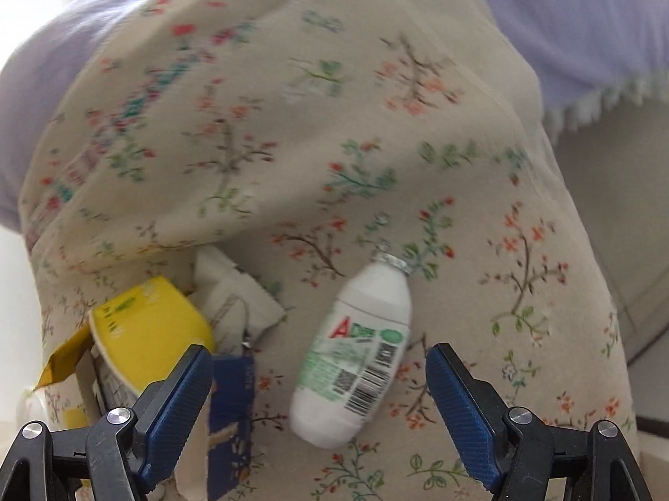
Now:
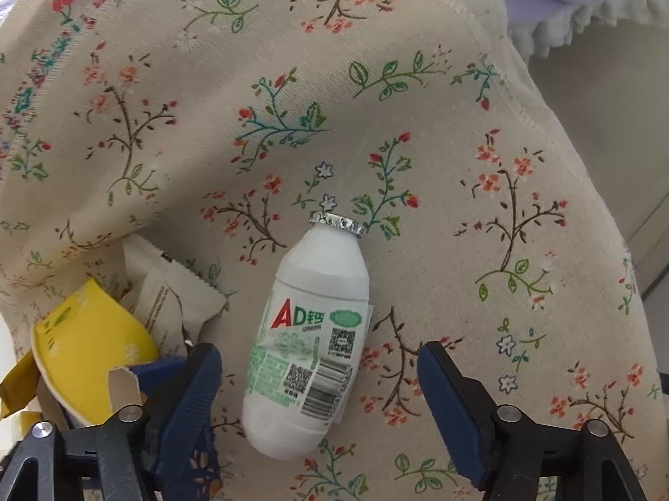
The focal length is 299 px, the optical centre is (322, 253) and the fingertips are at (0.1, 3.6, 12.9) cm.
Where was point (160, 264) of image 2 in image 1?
[232, 274]
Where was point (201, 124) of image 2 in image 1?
[295, 167]
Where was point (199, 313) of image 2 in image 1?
[261, 320]
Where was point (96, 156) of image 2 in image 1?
[194, 173]
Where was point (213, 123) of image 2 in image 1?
[307, 169]
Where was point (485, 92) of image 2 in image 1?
[516, 171]
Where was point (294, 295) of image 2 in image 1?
[353, 314]
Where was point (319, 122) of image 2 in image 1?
[391, 183]
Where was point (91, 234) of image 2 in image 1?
[175, 238]
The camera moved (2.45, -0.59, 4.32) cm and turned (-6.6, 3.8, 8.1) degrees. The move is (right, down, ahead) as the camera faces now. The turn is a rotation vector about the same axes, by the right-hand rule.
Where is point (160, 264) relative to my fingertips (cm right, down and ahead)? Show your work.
Same point in image 1: (232, 274)
Lens distortion: too large to triangulate
Depth ≈ 16.6 cm
Right of the camera ≈ -10.1 cm
Down from the camera ≈ 0.7 cm
From the fingertips = (right, down, depth) - fingertips = (-10.1, 0.7, 16.6) - (0.1, 3.6, 12.9) = (-10.2, -2.9, 3.7) cm
Would closing now pinch that exact spot? no
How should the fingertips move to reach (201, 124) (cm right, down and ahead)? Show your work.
Same point in image 1: (295, 167)
Lens distortion: too large to triangulate
Depth ≈ 13.7 cm
Right of the camera ≈ -6.3 cm
Down from the camera ≈ -6.8 cm
From the fingertips = (right, down, depth) - fingertips = (-6.3, -6.8, 13.7) - (0.1, 3.6, 12.9) = (-6.4, -10.4, 0.8) cm
Would closing now pinch that exact spot? no
